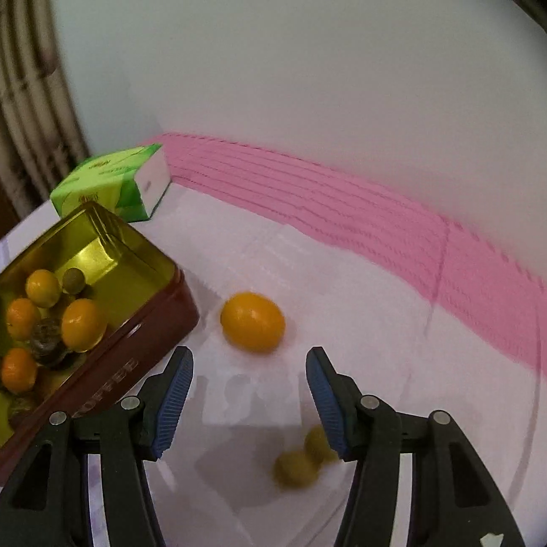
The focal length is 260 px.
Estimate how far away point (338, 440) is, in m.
0.067
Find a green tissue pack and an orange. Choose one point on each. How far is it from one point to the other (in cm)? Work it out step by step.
Green tissue pack: pixel (129, 181), depth: about 22.9 cm
Orange: pixel (253, 323), depth: about 15.4 cm
Offset across the image: about 17.9 cm
Depth offset = 22.9 - 15.4 = 7.5 cm
Total distance = sqrt(offset across the image^2 + depth offset^2) = sqrt(17.9^2 + 7.5^2) = 19.4 cm
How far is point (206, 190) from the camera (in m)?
0.300
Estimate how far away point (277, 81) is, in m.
0.272
